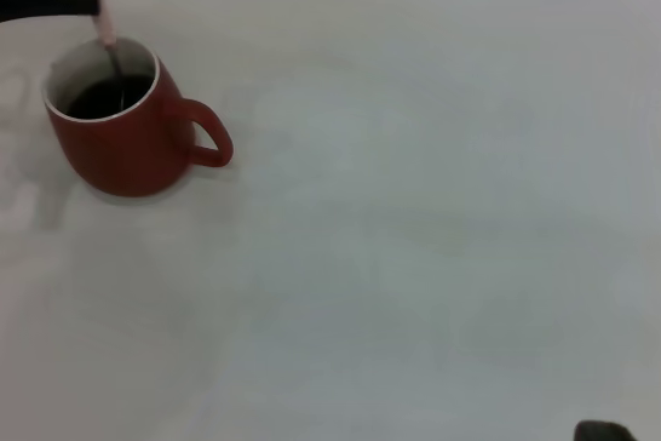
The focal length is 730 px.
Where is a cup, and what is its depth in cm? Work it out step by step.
Position in the image: (121, 138)
Opposite edges: (107, 49), (164, 189)
Size in pixels = √((164 - 107)² + (189 - 49)²) = 151 px
Real size ≈ 10.8 cm
Depth = focal length × real size / size in pixels = 730 × 10.8 / 151 = 52.2 cm
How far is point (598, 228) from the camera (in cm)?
56.5
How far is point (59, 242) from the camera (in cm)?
55.3
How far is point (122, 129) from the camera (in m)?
0.510
